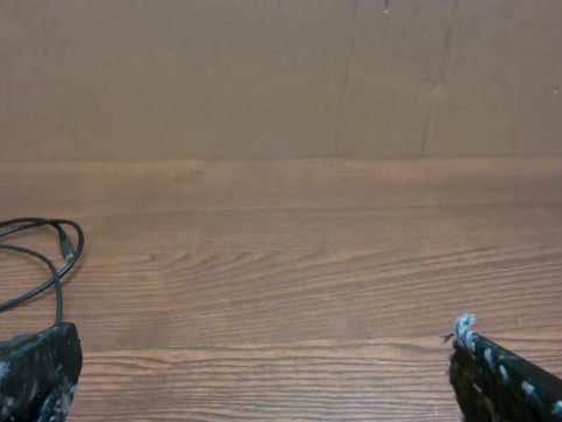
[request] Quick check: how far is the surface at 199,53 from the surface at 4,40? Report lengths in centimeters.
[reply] 26.5 cm
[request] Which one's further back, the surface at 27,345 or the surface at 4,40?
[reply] The surface at 4,40
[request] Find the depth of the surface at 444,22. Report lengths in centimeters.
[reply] 54.7 cm
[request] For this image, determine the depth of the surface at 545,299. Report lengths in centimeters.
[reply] 35.2 cm
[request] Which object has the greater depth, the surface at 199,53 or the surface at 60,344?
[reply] The surface at 199,53
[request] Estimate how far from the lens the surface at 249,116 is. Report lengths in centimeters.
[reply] 58.9 cm
